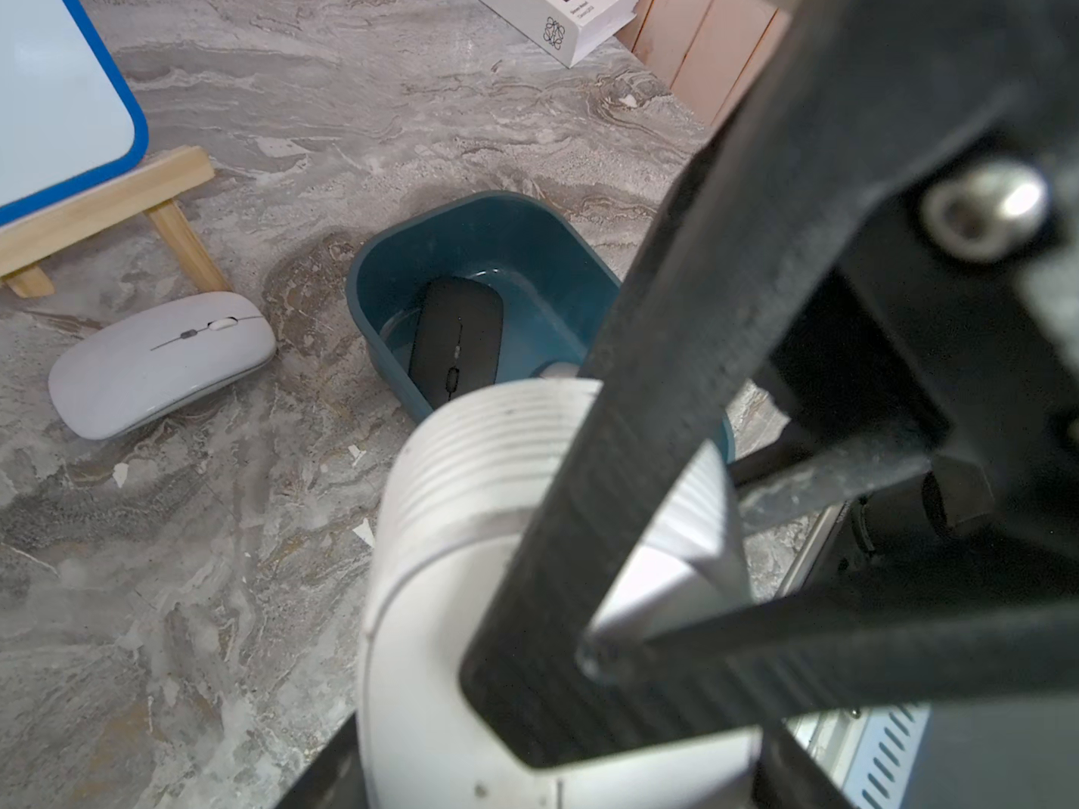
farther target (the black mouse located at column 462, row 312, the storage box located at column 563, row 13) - the storage box
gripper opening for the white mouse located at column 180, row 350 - 57mm
